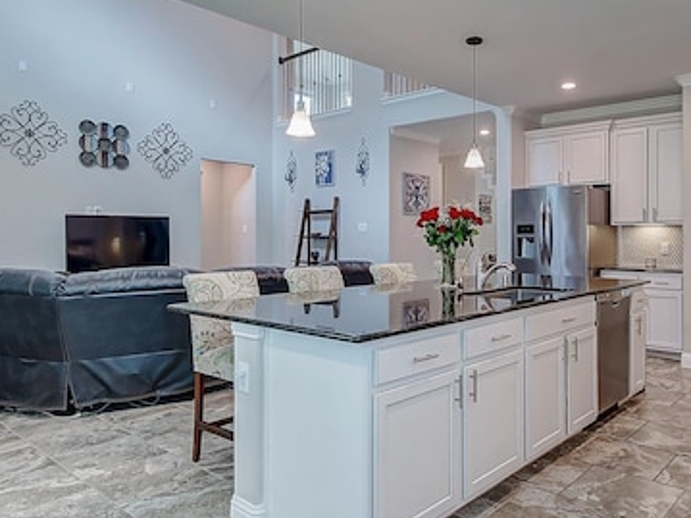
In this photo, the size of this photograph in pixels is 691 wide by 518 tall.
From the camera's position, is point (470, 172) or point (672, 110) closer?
point (672, 110)

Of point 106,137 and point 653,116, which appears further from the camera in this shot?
point 106,137

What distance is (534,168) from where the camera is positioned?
19.5 ft

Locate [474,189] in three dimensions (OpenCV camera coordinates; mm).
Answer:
(2329, -1251, 9830)

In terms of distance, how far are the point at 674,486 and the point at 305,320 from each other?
1.98 metres

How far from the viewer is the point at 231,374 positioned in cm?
293

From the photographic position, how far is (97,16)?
289 inches

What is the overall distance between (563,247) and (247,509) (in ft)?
13.1

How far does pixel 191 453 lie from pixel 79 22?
238 inches

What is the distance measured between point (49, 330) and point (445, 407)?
9.24ft

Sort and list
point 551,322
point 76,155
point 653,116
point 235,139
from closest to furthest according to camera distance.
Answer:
point 551,322
point 653,116
point 76,155
point 235,139

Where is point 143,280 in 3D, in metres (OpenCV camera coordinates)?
(-1.33, 0.12, 4.06)

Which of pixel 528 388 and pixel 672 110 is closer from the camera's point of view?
pixel 528 388

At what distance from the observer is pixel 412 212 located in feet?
26.1

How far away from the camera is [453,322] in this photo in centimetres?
224

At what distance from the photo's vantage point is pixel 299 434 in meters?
2.27

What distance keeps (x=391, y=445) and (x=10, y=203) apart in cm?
620

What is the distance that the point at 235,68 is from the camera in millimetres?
8714

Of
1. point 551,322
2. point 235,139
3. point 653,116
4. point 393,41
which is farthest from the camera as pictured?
point 235,139

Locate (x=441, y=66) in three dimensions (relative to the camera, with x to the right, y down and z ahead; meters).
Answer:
(0.80, -1.60, 4.47)

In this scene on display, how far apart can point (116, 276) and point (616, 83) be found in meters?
4.37

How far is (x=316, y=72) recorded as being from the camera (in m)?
8.53

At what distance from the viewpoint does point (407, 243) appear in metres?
7.93
